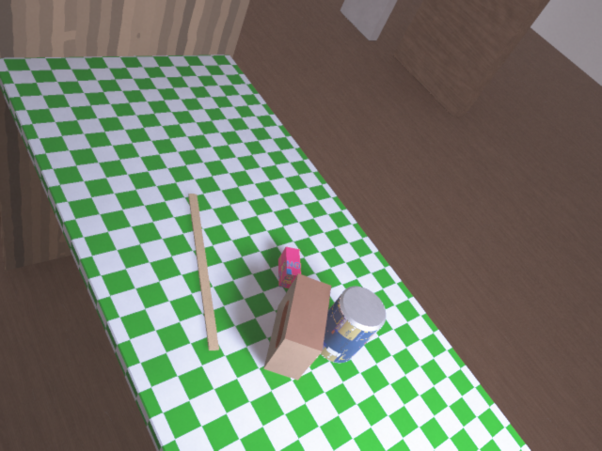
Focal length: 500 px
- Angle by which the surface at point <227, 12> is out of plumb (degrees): 0
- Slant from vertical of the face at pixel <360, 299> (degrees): 90
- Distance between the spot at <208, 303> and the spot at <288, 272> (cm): 13.4
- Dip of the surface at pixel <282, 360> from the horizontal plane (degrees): 90
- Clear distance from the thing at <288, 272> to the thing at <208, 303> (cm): 11.6
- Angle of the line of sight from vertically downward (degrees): 46
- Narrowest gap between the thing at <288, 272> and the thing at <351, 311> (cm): 7.2
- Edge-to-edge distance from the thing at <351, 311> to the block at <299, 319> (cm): 1.0
